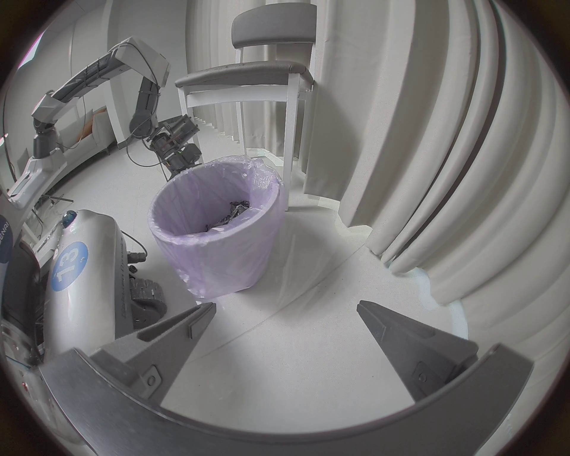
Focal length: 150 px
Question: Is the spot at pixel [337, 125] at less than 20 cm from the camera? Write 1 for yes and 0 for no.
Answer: 0

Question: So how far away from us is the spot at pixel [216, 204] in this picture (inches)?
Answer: about 14.6 in

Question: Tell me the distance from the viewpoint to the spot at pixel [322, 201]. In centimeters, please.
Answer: about 60.8 cm

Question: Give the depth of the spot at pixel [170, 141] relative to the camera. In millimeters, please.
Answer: about 284 mm

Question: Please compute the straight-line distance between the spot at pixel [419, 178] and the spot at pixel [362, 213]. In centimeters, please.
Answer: about 21.3 cm

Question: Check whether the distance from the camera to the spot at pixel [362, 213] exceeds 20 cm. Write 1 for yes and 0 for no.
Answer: 1

